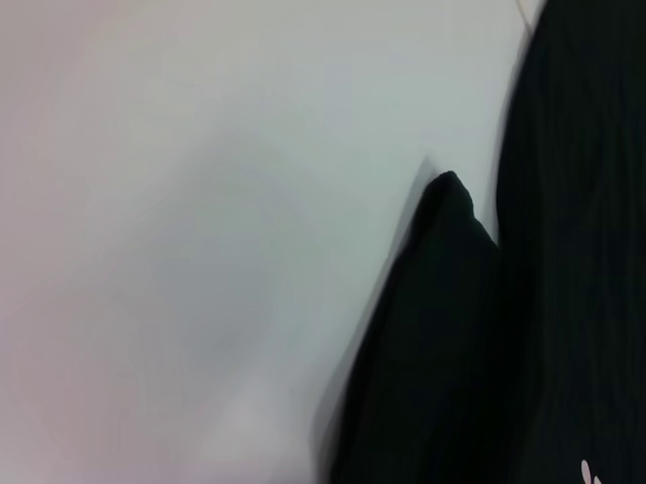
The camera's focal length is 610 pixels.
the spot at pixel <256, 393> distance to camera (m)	0.171
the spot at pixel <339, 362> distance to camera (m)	0.199
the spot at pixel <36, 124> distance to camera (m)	0.132
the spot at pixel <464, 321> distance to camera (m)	0.255
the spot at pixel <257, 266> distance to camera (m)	0.176
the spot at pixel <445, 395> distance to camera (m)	0.240
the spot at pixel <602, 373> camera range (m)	0.378
